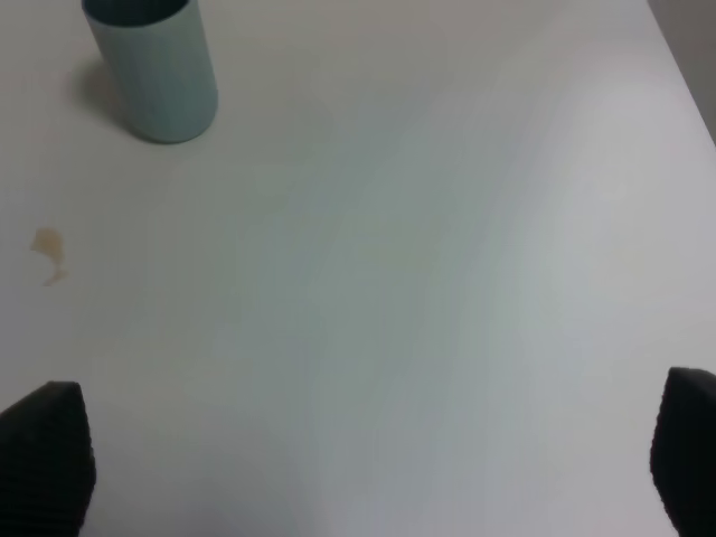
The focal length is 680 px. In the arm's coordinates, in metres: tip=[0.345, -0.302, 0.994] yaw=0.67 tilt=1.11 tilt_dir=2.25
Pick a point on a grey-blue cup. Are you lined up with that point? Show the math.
Grey-blue cup: pixel (150, 39)
Going straight down, the gripper lands: below the image
Error right in the image ≈ -0.122 m
Error up in the image ≈ 0.323 m
Image right, in the arm's axes = (cos(yaw), sin(yaw)) = (cos(0.67), sin(0.67)) = (0.784, 0.621)
Image up, in the arm's axes = (-sin(yaw), cos(yaw)) = (-0.621, 0.784)
Move = error right · image right + error up · image up = -0.122 · (0.784, 0.621) + 0.323 · (-0.621, 0.784) = (-0.296, 0.177) m
Target = tip + move = (0.345, -0.302) + (-0.296, 0.177) = (0.049, -0.125) m
Distance to move = √((-0.296)² + 0.177²) = 0.345 m
Lined up (within 0.02 m)? 0.345 ≥ 0.02, so no
